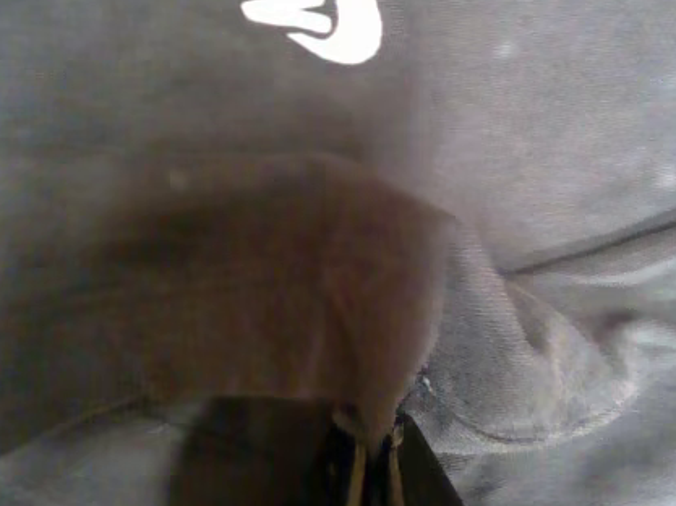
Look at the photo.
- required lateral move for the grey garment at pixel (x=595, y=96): right
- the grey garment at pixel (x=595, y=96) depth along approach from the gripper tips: 5.2 centimetres
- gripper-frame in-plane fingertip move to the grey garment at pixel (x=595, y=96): right 5.0 centimetres, up 5.1 centimetres
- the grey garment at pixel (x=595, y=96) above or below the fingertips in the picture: above
